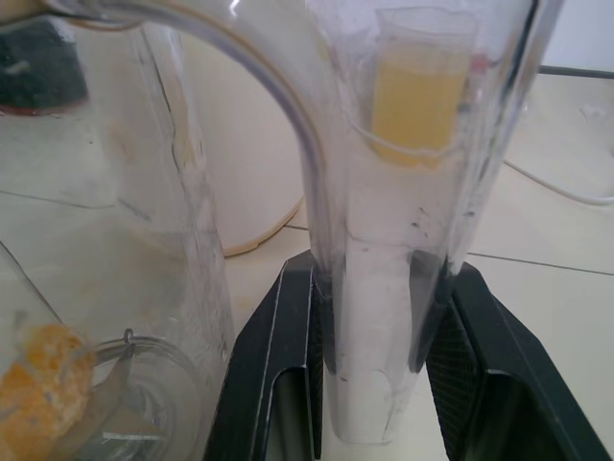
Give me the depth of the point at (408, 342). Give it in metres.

0.073 metres

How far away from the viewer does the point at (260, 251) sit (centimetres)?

20.4 centimetres

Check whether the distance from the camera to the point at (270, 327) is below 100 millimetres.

Yes

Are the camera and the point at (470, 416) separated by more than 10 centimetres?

No

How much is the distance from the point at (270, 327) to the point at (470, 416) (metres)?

0.036 metres

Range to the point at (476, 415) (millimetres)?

62 millimetres

